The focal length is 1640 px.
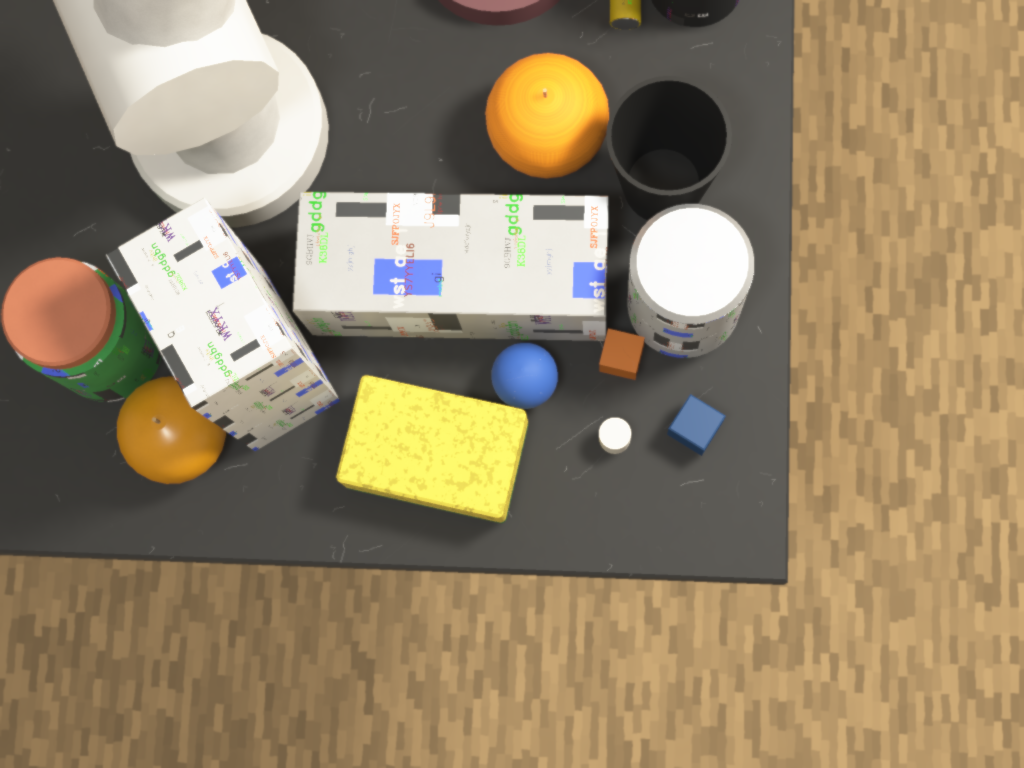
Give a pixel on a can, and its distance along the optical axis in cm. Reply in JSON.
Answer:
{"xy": [688, 279], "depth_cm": 97.5}

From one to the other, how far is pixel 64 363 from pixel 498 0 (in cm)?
37.7

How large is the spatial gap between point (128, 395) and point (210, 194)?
14.3 centimetres

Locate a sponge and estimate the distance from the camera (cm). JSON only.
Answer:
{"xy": [433, 449], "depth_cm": 103.6}

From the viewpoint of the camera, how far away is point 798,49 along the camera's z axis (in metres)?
1.985

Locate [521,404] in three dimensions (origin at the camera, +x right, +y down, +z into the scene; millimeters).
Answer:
(6, 13, 1050)

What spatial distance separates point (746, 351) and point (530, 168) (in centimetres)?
18.5

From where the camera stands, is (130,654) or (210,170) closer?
(210,170)

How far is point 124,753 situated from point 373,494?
94.5cm

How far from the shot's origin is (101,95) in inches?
35.77

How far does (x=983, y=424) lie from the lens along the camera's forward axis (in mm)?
1890

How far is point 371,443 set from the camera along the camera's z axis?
103.9 centimetres

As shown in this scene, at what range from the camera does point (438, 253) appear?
1024 mm

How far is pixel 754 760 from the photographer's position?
1.835 meters

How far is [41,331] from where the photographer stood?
3.234ft

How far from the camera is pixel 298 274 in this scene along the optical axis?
3.369 feet

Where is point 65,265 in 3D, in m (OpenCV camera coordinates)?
(-0.270, -0.072, 0.992)

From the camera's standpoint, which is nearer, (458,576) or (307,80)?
(307,80)

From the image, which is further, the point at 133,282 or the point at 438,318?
the point at 438,318
